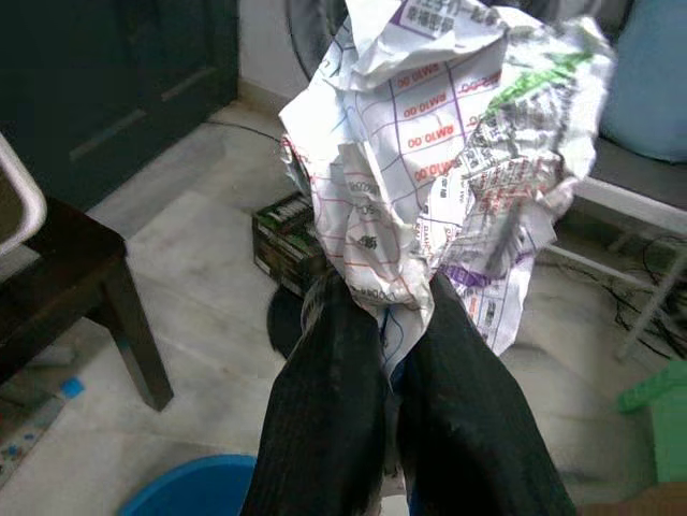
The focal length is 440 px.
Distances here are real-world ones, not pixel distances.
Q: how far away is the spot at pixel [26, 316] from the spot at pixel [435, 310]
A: 18 in
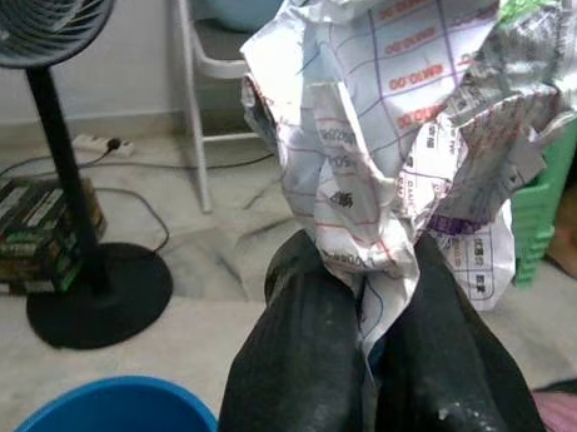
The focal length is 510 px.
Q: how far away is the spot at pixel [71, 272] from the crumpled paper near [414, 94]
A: 44 in
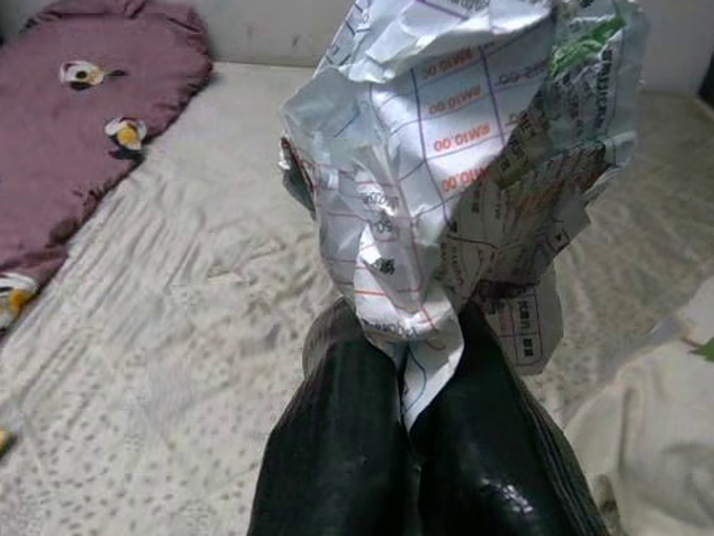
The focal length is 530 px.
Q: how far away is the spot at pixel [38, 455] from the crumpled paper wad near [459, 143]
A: 22 in
